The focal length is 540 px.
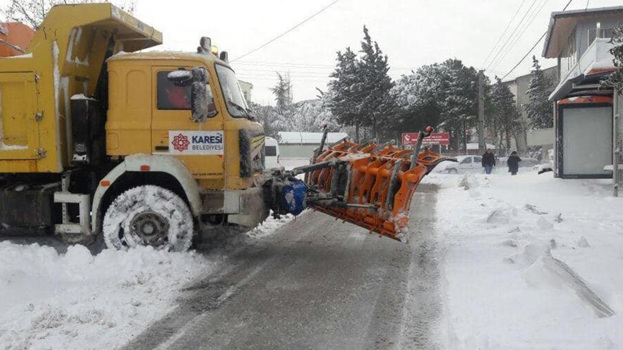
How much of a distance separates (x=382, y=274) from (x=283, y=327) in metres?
2.16

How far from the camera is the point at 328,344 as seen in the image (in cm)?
441

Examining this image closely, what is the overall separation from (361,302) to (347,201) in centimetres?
243

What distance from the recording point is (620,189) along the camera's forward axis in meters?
14.7

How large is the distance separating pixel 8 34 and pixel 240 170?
452 centimetres

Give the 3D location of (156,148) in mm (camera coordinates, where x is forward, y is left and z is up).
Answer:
(6934, 1997, 337)

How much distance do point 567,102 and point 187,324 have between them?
612 inches

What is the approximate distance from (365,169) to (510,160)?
18109 millimetres

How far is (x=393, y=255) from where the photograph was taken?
766cm

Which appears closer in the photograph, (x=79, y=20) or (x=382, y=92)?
(x=79, y=20)

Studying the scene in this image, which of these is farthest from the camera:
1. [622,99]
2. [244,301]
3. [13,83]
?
[622,99]

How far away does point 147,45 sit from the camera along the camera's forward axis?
28.1 ft

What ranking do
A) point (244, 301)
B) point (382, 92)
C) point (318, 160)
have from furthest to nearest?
point (382, 92)
point (318, 160)
point (244, 301)

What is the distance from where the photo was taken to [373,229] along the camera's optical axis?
24.7ft

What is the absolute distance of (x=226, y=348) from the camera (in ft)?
14.1

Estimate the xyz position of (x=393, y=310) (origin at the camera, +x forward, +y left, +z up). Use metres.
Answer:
(5.25, -0.80, -1.32)

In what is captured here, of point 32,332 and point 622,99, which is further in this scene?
point 622,99

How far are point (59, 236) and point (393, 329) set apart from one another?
545 centimetres

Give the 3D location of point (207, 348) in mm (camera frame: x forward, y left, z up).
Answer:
(4320, 833, -1387)

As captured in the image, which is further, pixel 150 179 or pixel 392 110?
pixel 392 110

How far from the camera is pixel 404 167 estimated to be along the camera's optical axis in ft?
24.1

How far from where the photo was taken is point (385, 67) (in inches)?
1545

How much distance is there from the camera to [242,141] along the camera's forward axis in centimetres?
696
